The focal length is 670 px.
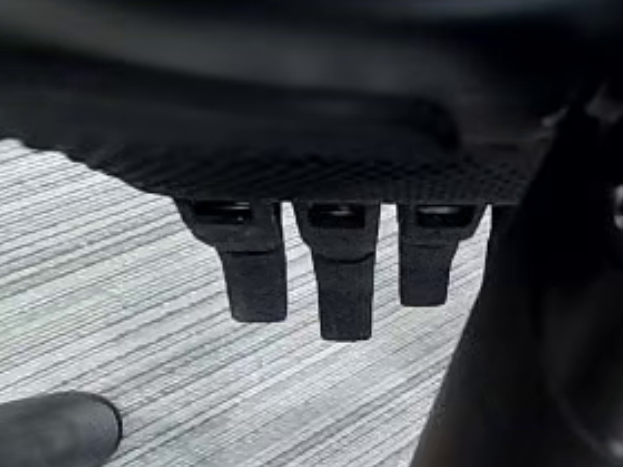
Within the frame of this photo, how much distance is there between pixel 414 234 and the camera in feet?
0.477

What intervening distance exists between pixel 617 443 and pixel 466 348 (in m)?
0.027

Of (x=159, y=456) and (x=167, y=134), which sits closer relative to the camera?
(x=167, y=134)

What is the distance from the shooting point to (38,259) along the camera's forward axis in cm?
62.6

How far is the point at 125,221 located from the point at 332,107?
600 mm

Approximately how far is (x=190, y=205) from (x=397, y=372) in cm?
60.0

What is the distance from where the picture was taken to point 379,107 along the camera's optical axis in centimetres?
6.8

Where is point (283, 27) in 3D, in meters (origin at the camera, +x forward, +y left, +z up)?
(0.062, 0.002, 0.018)

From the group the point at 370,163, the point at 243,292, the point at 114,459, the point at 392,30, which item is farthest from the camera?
the point at 114,459

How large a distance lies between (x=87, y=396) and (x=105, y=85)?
0.549 meters

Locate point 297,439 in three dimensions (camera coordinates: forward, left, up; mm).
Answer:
(652, 13, -198)

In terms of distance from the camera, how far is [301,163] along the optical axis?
0.088m

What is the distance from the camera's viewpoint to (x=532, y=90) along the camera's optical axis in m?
0.065

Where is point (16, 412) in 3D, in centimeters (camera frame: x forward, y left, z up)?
(52.8, 20.7, -13.0)

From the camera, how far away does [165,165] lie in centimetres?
9.2

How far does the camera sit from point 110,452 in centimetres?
57.4

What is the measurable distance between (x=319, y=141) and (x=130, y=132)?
0.78 inches

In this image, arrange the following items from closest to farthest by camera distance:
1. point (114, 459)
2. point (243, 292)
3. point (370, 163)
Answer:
1. point (370, 163)
2. point (243, 292)
3. point (114, 459)

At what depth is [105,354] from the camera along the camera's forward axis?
0.626 m

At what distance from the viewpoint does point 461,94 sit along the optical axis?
0.216ft

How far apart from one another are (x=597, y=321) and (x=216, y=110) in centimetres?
4.6

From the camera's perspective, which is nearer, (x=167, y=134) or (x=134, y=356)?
(x=167, y=134)
